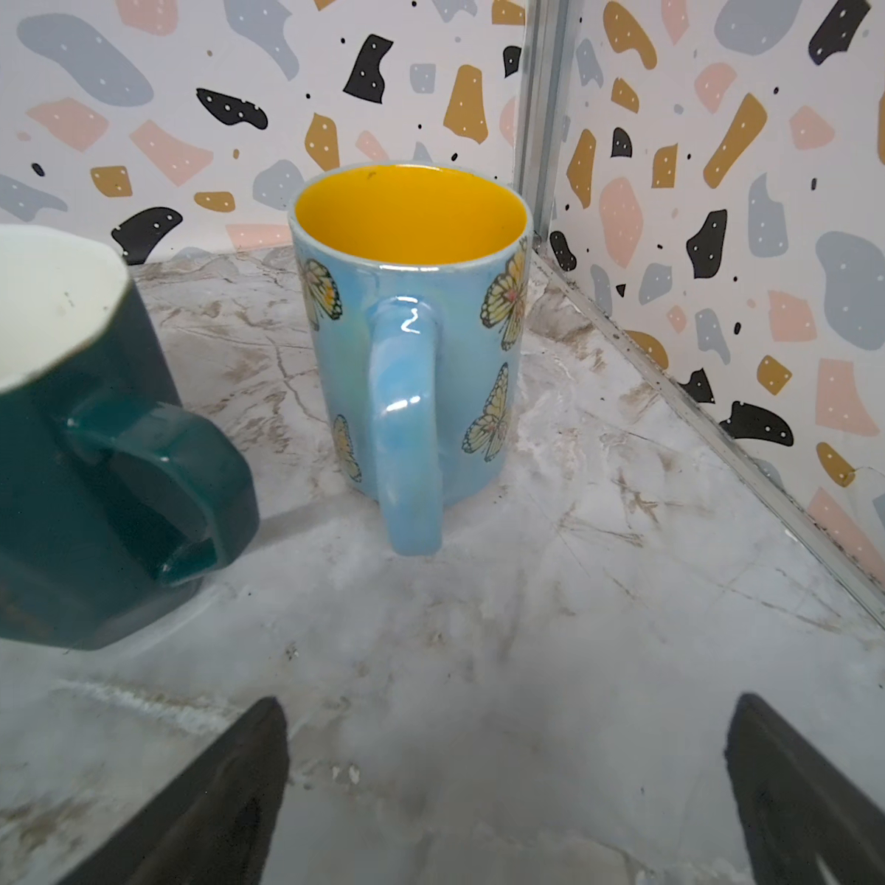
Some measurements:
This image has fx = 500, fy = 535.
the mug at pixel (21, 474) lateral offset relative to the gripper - left 4 inches
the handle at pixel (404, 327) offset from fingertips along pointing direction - 3 inches
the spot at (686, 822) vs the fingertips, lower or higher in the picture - lower
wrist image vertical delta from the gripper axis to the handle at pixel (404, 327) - up 2 inches
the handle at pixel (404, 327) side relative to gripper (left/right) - left
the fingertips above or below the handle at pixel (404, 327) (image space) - below
